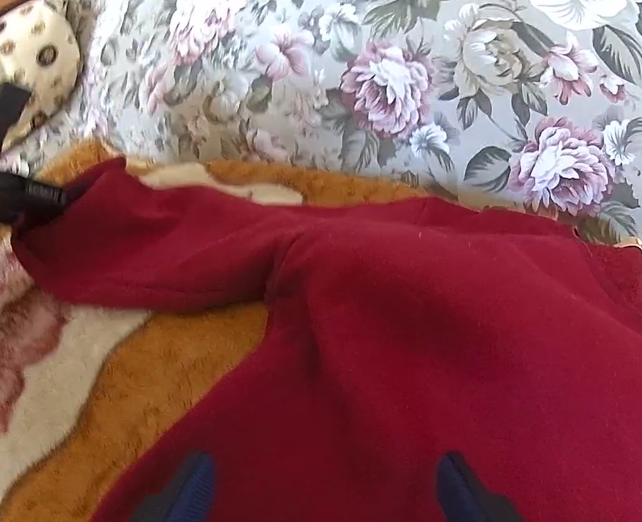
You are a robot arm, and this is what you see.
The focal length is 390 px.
Give the depth of pixel (456, 207) relative to the camera. Give it in mm. Number only.
278
which one is more distant pixel (524, 400) or pixel (549, 71)
pixel (549, 71)
Which of pixel (590, 173) and pixel (590, 504) is at the front, depth-wise?
pixel (590, 504)
